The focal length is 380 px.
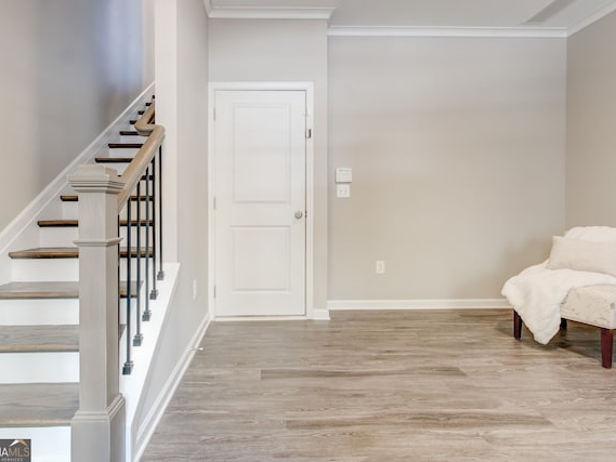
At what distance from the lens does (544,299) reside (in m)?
2.55

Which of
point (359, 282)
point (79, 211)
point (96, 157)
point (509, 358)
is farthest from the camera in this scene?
point (359, 282)

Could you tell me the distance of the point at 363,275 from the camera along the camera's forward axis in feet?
12.0

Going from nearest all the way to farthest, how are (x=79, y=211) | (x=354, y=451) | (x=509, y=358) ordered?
(x=79, y=211), (x=354, y=451), (x=509, y=358)

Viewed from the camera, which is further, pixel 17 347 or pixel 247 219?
pixel 247 219

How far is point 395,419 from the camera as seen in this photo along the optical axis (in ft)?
5.82

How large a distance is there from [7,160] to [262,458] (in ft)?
6.85

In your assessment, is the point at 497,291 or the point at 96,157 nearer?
the point at 96,157

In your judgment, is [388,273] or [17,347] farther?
[388,273]

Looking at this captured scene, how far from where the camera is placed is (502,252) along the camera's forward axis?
147 inches

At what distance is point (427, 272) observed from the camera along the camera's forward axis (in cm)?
370

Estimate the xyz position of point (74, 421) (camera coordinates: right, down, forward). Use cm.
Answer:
(-82, 66, 132)

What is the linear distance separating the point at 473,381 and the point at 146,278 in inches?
73.0

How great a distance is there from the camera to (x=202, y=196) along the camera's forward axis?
9.96ft

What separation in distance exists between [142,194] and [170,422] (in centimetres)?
154

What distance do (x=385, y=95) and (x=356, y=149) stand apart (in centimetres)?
59

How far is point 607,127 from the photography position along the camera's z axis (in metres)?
3.28

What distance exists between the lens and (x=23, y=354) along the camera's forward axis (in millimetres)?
1605

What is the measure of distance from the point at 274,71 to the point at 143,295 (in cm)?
225

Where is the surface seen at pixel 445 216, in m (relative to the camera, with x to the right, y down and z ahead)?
(1.34, -0.14, 3.69)

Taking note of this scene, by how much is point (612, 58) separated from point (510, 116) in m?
0.85

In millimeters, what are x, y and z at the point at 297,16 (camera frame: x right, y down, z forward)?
(-93, -1848, 3268)

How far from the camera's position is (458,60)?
3.64 metres
